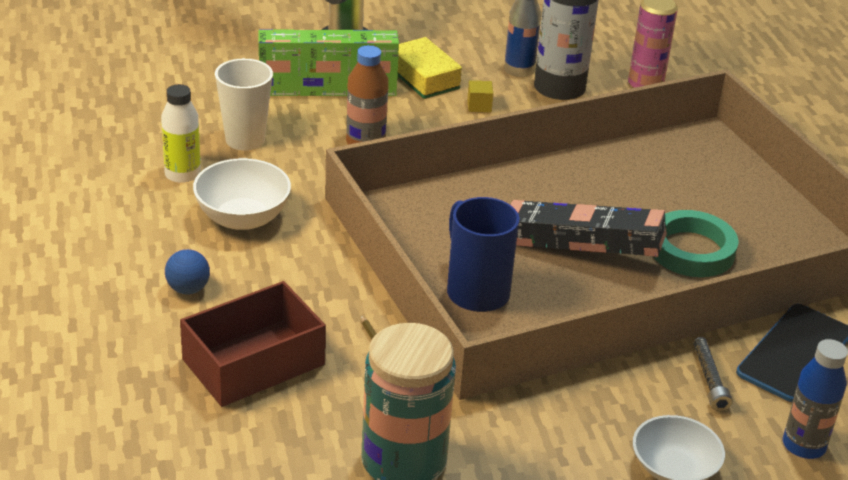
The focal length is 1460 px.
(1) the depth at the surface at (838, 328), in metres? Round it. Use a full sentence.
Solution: The z-distance from the camera to the surface at (838, 328) is 1.7 meters.
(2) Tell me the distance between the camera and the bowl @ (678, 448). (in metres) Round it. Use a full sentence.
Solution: The estimated depth of the bowl @ (678, 448) from the camera is 1.5 meters.
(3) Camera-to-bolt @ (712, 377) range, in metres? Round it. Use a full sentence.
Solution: The image puts the bolt @ (712, 377) at a depth of 1.6 meters.
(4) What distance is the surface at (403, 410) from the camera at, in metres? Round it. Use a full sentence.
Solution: From the look of it, the surface at (403, 410) is 1.4 meters from the camera.
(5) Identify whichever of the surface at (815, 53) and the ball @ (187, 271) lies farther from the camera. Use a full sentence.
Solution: Comparing the surface at (815, 53) with the ball @ (187, 271), the object at greater depth is the surface at (815, 53).
